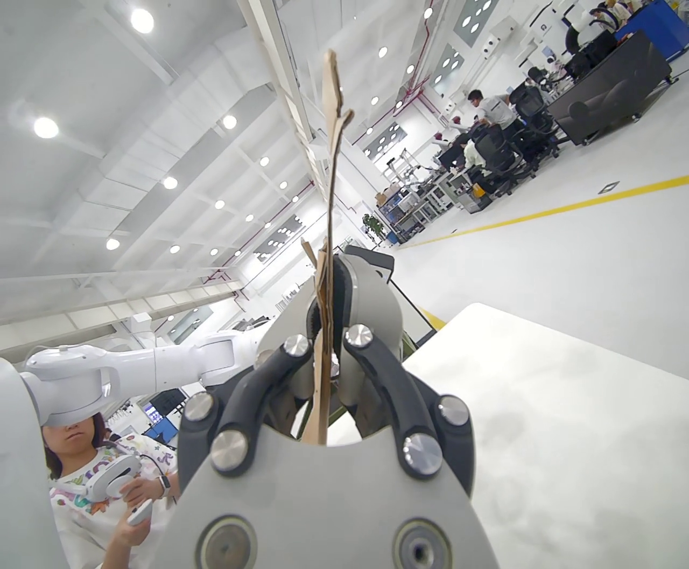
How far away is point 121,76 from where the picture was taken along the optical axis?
8.398ft

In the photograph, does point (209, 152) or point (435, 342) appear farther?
point (209, 152)

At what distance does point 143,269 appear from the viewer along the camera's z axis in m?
5.273

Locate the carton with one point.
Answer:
[329,215]

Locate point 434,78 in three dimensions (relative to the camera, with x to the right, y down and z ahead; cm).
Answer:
(214.9, -434.6, 560.8)

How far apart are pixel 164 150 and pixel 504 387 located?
15.422 feet

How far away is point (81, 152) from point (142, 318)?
3.121m

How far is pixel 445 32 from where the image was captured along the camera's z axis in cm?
465.5

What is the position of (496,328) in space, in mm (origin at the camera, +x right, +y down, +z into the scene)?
(302, 114, 480)

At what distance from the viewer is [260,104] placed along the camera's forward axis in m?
4.090

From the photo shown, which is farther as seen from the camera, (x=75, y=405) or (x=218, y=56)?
(x=218, y=56)

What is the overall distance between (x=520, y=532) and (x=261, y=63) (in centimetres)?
457.6

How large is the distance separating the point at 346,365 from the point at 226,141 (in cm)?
511.9

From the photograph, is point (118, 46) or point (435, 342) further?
point (118, 46)

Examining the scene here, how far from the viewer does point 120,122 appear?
2979 millimetres

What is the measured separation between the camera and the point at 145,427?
3.741m

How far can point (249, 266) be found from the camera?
6.912 m

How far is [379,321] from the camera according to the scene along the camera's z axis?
3.58 inches
